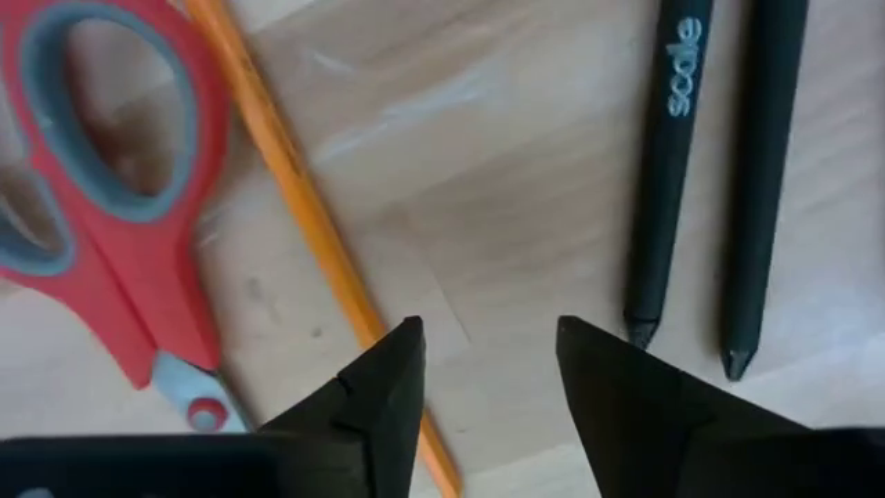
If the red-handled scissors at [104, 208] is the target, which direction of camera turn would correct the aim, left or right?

left

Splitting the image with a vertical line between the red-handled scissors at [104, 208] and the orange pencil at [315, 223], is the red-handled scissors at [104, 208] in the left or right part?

left

